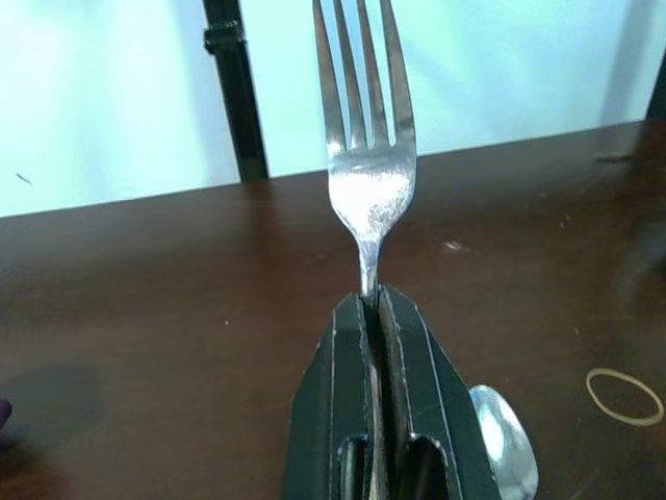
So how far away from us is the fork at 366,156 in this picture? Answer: Roughly 12.3 cm.
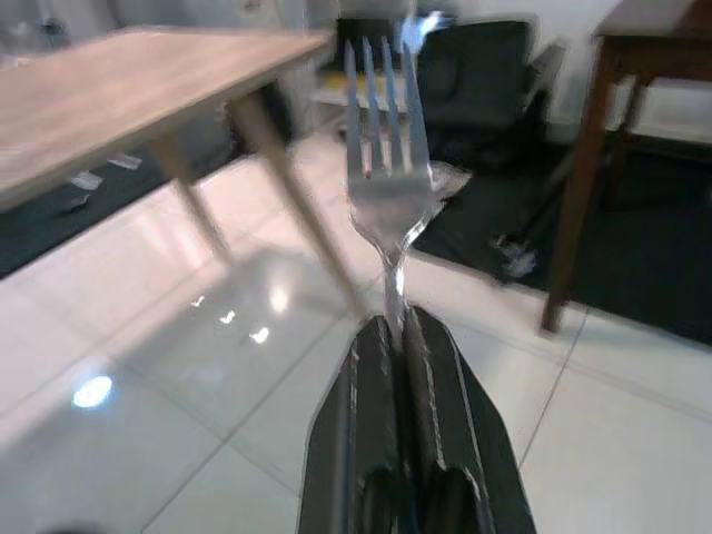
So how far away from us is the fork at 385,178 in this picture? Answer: Roughly 12.1 cm.
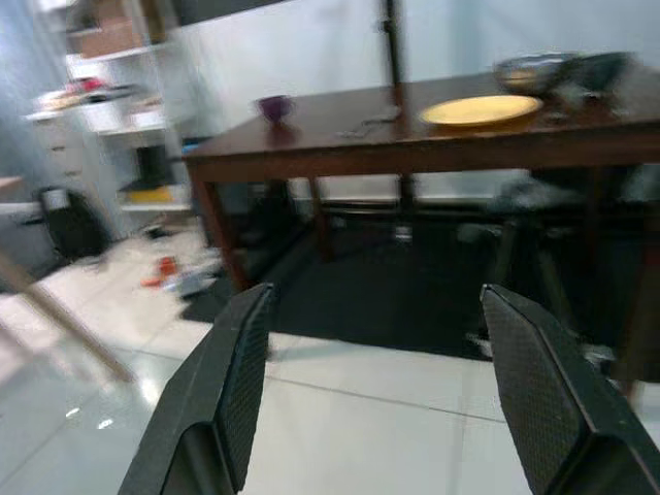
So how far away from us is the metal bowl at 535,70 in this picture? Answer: Roughly 81.3 cm.
